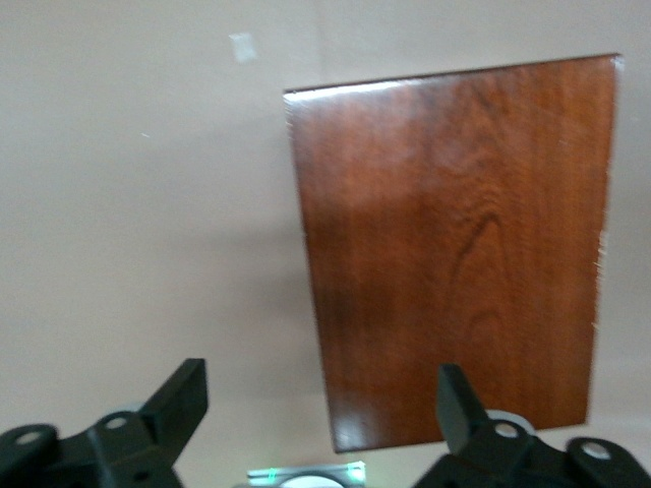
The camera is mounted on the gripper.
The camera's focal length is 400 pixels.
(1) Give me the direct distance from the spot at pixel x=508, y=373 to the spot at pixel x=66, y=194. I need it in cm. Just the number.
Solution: 57.4
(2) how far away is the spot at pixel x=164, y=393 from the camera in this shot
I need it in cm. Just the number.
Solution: 12.7
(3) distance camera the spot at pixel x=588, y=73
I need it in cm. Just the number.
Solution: 29.9
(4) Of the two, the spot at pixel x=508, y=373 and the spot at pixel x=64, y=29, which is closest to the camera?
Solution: spot at pixel x=508, y=373
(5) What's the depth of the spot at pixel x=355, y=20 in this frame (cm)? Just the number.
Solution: 47.0
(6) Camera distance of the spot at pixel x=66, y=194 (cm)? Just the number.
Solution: 52.2
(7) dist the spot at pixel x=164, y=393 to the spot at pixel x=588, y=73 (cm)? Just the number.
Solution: 35.4
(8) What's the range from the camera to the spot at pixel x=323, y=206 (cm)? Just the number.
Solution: 32.0
